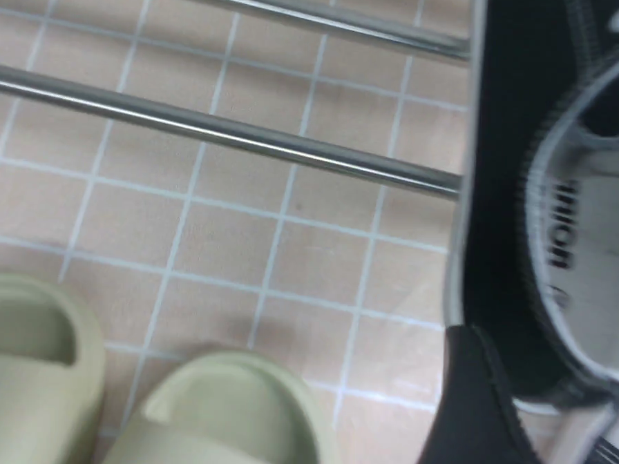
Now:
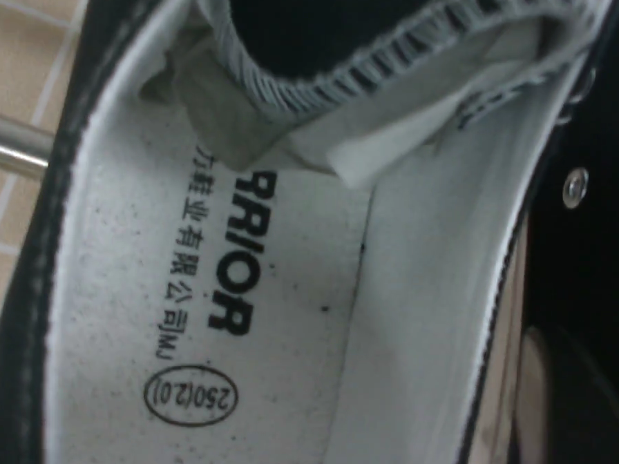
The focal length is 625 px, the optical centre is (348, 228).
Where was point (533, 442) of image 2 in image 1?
on the gripper
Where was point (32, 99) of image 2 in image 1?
[383, 144]
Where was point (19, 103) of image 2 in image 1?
[377, 147]
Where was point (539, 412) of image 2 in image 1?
on the gripper
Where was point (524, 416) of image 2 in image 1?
on the gripper
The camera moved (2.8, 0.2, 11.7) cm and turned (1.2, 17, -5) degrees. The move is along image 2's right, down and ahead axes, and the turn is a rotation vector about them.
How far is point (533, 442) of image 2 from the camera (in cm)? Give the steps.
Same point in image 1: it moves with the camera, so can't triangulate
Estimated depth ≈ 8.3 cm
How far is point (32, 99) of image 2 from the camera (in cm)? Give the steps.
Same point in image 1: (383, 144)
Lens distortion: small
Corrected for the turn = (383, 144) rotated by (-1.2, -17, 5) degrees = (202, 151)
Disparity in x = 202 − 32 = 170 px
Pixels from centre = 202 − 348 = -146 px
Depth = (focal length × move right − pixels from centre × move ahead) / disparity = (625 × 2.8 − (-146) × 11.7) / 170 = (1750 − (-1708.2)) / 170 = 3458.2 / 170 = 20.3 cm
